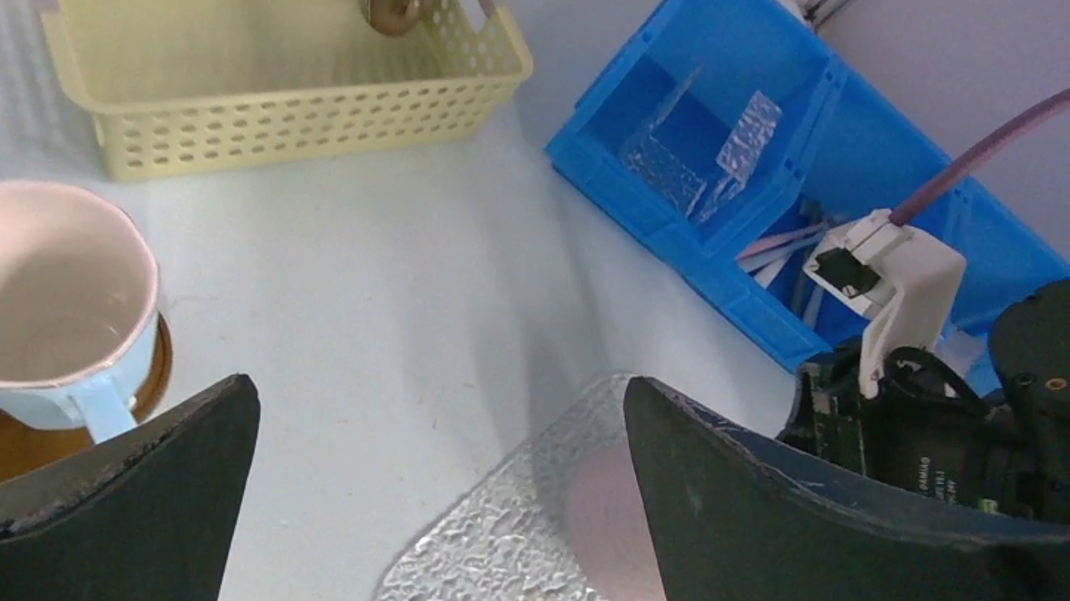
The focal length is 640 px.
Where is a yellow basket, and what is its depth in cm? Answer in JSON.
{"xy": [227, 67], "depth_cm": 45.0}
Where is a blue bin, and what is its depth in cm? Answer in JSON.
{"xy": [850, 159], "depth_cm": 59.6}
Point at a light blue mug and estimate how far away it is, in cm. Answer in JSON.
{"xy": [21, 274], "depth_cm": 27.7}
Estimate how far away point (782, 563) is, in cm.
8.1
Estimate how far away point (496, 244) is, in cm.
48.4
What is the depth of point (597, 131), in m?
0.565
